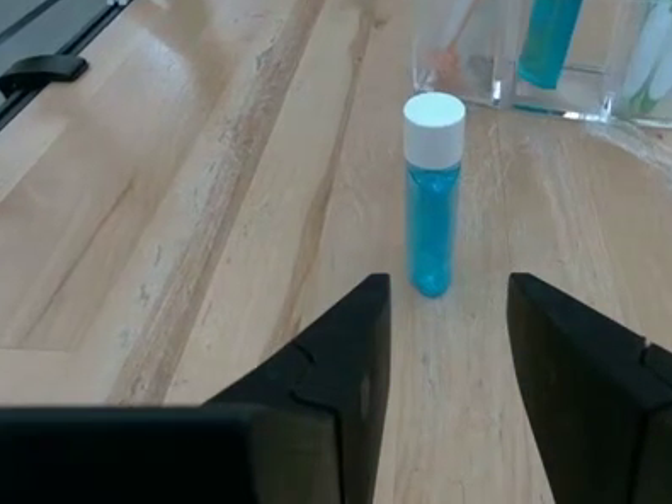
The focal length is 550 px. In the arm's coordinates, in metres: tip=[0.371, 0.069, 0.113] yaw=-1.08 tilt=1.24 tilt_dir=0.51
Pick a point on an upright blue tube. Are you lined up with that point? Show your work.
Upright blue tube: at (431, 198)
Where the gripper would land, going straight down: below the picture
Gap right in the picture ≈ 0.000 m
Gap up in the picture ≈ 0.089 m
Picture right, in the arm's axes = (cos(yaw), sin(yaw)) = (cos(-1.08), sin(-1.08)) = (0.471, -0.882)
Picture up, in the arm's axes = (-sin(yaw), cos(yaw)) = (0.882, 0.471)
Move = gap right × picture right + gap up × picture up = 0.000 × (0.471, -0.882) + 0.089 × (0.882, 0.471) = (0.078, 0.042) m
Goal = tip + move = (0.371, 0.069) + (0.078, 0.042) = (0.449, 0.111) m
Distance to move = √(0.078² + 0.042²) = 0.089 m
Lined up (within 0.02 m)? 0.089 ≥ 0.02, so no
